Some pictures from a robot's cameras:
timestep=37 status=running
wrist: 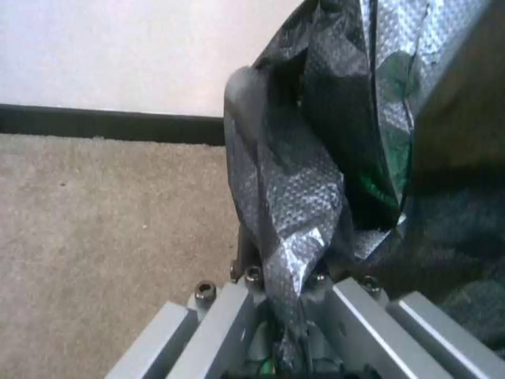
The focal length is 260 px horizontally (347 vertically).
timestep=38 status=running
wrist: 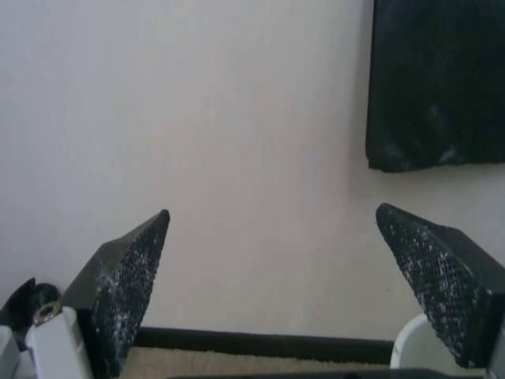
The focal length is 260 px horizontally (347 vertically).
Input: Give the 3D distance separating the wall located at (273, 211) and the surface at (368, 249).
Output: 216mm
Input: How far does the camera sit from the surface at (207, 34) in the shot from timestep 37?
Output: 445mm
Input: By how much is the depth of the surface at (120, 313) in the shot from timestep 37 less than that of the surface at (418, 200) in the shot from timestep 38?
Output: 146mm
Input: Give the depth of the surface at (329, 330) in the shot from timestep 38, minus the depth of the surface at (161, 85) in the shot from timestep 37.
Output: 153mm
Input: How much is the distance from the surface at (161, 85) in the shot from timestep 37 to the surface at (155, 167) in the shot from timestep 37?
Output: 123mm
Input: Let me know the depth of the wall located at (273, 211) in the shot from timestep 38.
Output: 556mm
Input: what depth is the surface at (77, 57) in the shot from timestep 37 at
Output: 464mm
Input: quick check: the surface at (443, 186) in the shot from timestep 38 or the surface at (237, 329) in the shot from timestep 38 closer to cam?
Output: The surface at (443, 186) in the shot from timestep 38
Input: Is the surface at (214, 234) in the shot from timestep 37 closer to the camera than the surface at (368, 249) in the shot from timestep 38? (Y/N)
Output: Y
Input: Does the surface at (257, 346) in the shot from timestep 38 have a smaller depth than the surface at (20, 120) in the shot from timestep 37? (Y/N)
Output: N
